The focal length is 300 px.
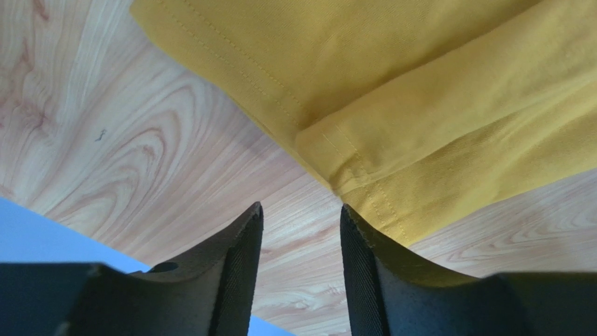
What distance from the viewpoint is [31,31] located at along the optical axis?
13.5cm

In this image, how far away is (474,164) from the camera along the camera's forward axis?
14.9 cm

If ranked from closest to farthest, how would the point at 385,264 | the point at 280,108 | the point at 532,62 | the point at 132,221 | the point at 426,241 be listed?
the point at 385,264 < the point at 532,62 < the point at 280,108 < the point at 426,241 < the point at 132,221

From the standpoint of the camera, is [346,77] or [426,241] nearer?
[346,77]

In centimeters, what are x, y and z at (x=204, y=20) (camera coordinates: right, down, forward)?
(-4.0, -6.1, 12.3)

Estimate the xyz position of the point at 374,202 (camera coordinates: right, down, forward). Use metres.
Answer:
(0.041, 0.018, 0.171)

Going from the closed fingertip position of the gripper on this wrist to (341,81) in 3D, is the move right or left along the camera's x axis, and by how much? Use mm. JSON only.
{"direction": "right", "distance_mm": 18}

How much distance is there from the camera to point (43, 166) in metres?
0.201

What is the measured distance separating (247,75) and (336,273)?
180mm

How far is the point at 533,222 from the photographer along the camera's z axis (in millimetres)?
183

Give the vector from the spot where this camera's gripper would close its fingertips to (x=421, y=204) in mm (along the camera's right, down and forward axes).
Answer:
(68, 0, 21)

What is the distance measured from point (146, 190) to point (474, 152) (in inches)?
7.85

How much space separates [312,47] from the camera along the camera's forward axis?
0.413ft

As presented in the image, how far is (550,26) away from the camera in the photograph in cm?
10.6

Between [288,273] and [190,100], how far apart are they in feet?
0.565

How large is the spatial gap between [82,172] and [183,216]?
71 millimetres

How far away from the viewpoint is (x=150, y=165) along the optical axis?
187mm

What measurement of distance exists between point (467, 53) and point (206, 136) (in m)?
0.129

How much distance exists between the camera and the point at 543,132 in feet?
0.451

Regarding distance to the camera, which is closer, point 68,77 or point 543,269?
point 68,77

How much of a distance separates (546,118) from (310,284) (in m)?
0.213

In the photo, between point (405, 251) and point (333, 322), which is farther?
point (333, 322)

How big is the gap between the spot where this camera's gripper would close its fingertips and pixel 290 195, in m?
0.043

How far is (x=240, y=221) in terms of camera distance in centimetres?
11.5

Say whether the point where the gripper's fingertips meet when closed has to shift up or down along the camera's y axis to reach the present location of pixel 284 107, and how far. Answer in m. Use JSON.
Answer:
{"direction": "up", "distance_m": 0.049}

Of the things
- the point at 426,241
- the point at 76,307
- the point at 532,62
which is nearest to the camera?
the point at 76,307

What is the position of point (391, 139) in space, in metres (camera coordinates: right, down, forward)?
(0.038, -0.014, 0.131)
